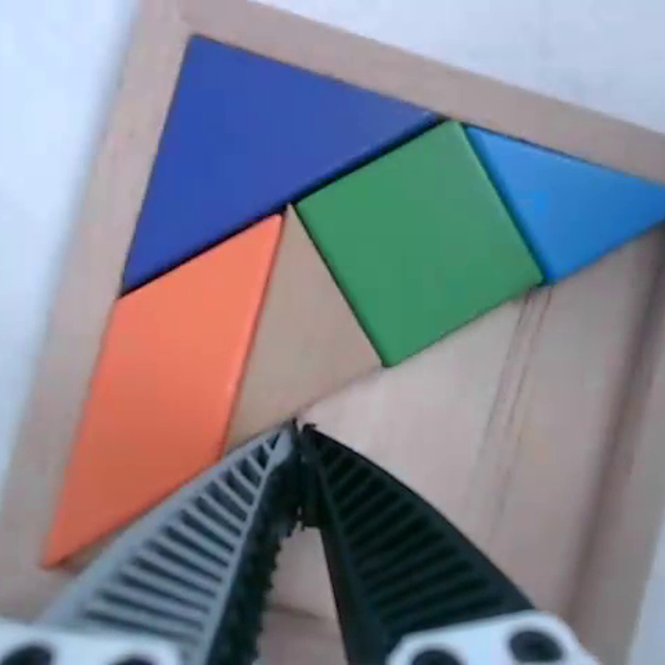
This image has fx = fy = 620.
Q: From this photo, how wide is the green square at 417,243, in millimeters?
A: That'd be about 36 millimeters.
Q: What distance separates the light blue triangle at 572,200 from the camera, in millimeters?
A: Its depth is about 125 millimeters.
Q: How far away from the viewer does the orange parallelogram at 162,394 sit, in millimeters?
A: 117 millimeters, roughly.
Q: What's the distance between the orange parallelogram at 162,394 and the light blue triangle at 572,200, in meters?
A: Best guess: 0.088 meters.
